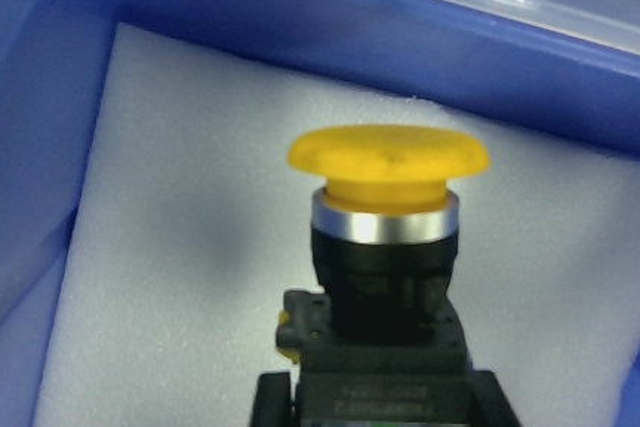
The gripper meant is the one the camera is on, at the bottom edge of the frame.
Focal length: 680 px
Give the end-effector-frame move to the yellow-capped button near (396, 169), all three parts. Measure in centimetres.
0.2 centimetres to the right, 6.0 centimetres up and 2.1 centimetres back.

